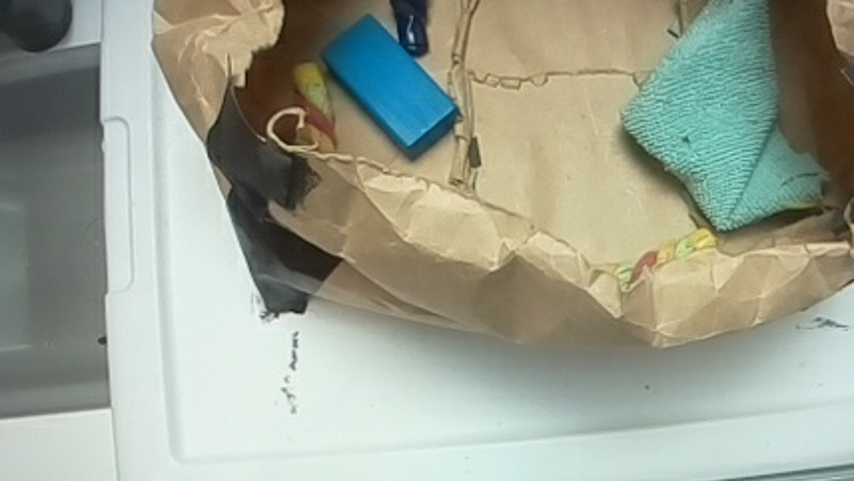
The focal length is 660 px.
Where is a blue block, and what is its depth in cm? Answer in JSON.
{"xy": [388, 84], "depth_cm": 29.2}
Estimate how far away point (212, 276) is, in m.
0.308
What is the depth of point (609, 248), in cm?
29.7
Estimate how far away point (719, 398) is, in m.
0.296
